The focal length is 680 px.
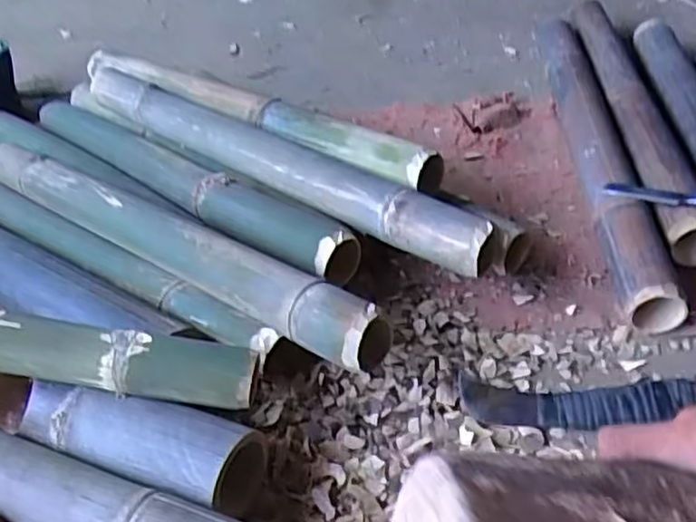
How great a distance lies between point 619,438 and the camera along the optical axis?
13.05 inches

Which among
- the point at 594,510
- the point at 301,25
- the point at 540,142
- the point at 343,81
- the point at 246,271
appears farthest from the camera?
the point at 301,25

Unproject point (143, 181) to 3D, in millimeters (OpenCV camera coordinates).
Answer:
(-256, -99, 849)

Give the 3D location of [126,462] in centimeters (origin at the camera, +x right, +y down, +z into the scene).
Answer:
(-17.3, 15.7, 52.9)

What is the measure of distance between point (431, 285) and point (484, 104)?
372mm

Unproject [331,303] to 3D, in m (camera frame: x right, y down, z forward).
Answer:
(-0.014, 0.035, 0.558)

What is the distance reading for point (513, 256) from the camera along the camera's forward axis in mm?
731

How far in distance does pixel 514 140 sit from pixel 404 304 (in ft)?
1.10

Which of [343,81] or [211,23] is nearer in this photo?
[343,81]

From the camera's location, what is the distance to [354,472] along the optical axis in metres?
0.57

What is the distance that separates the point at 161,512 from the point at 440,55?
3.015 ft

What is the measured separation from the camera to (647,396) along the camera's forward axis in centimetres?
55.4

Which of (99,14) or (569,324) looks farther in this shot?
(99,14)

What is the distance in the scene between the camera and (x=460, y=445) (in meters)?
0.58

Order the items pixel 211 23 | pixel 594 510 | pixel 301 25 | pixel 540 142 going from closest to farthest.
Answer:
1. pixel 594 510
2. pixel 540 142
3. pixel 301 25
4. pixel 211 23

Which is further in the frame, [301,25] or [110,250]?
[301,25]

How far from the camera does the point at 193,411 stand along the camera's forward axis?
0.55 metres

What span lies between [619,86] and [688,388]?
0.47 metres

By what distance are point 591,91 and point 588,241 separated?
0.811ft

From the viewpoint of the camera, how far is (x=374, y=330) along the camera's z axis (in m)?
0.54

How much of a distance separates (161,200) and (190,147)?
0.319 feet

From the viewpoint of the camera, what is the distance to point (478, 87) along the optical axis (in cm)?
114.7

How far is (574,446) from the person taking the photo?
0.57m
